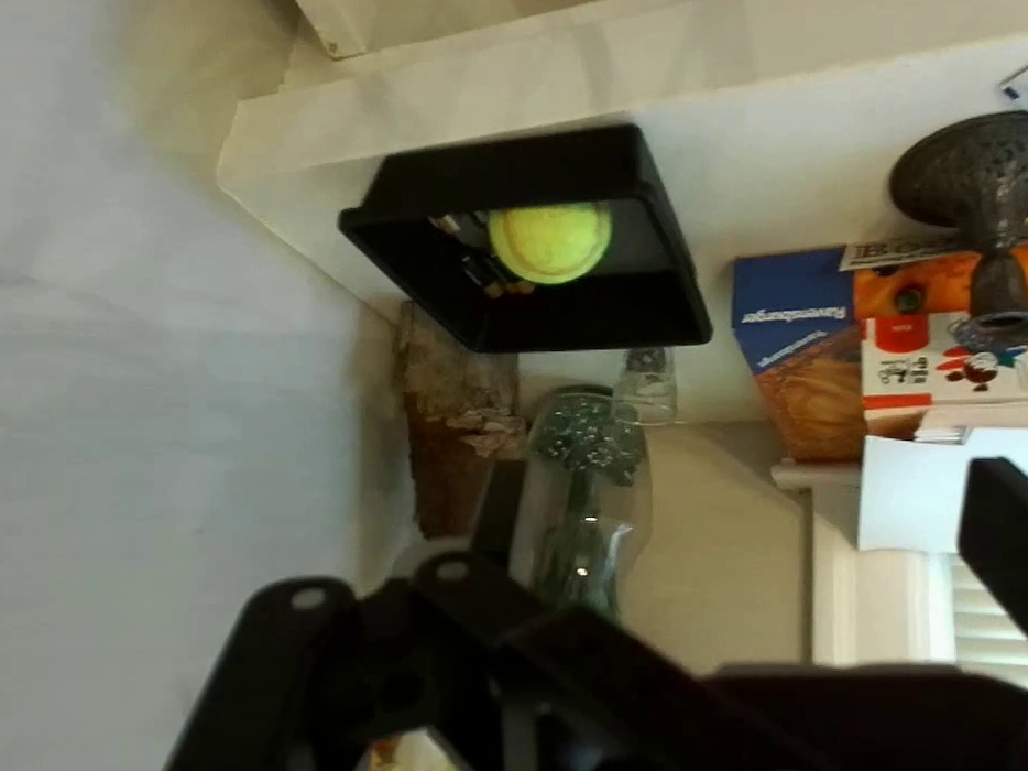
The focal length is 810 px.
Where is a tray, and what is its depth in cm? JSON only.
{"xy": [516, 172], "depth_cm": 37.8}
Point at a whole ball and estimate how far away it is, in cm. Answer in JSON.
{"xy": [549, 242], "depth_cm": 39.8}
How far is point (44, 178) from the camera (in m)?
0.381
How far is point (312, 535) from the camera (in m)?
0.554
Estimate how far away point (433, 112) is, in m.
0.412
